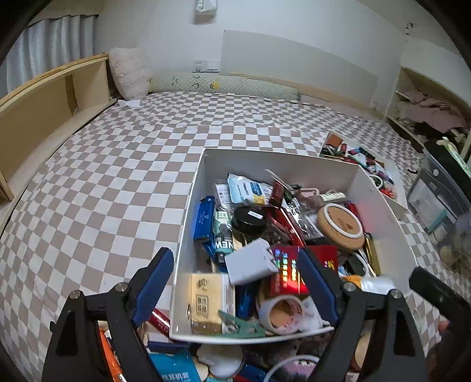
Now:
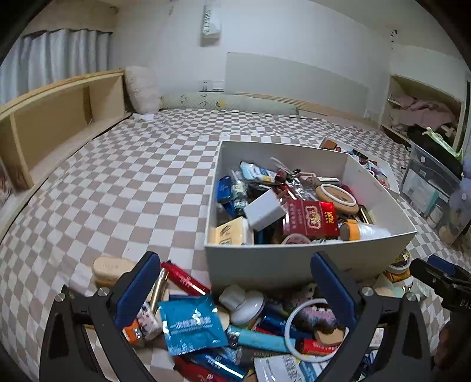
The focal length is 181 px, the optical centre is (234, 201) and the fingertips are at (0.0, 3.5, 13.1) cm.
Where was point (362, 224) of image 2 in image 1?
[365, 277]
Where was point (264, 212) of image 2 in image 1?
[249, 271]
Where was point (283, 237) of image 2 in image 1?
[271, 296]
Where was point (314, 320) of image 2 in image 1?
[293, 376]
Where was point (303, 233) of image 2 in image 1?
[295, 293]
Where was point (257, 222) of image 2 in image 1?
[239, 280]
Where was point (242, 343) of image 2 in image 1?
out of view
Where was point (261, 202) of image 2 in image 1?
[245, 257]
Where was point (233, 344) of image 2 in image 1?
out of view
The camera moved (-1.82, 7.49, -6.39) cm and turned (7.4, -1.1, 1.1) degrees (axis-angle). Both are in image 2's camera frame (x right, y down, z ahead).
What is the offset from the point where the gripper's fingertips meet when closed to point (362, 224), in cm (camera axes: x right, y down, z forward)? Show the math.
Match in image 1: (365, 277)
Lens distortion: too large to triangulate
Depth by eye ~ 19.8 cm
Right of the camera ~ 17.4 cm
Down from the camera ~ 3.2 cm
Offset = (right, down, depth) - fingertips = (17.4, 3.2, 19.8) - (0.0, 3.5, 13.1) = (17.4, -0.3, 6.7) cm
Would closing now pinch that exact spot? no
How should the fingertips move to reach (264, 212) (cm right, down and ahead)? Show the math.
Match in image 1: (249, 271)
Lens distortion: small
With the camera's turn undone = (249, 271) rotated by (-7.4, 1.1, -1.1) degrees = (255, 299)
Shift in y = 299 - 212 = 87 px
Pixels from centre = 299 - 201 = 98 px
Depth = (focal length * move down - pixels from centre * move ahead) / shift = (181 * 7.49 - 98 * (-6.39)) / 87 = (1355.69 - (-626.22)) / 87 = 1981.91 / 87 = 22.8 cm
Right of the camera = (x - centre x) * depth / focal length = (264 - 234) * 22.8 / 181 = 3.8 cm
Down from the camera = (y - centre y) * depth / focal length = (212 - 201) * 22.8 / 181 = 1.4 cm
Offset = (right, down, depth) - fingertips = (3.8, 1.4, 22.8) - (0.0, 3.5, 13.1) = (3.8, -2.1, 9.7) cm
Would closing now pinch that exact spot? no
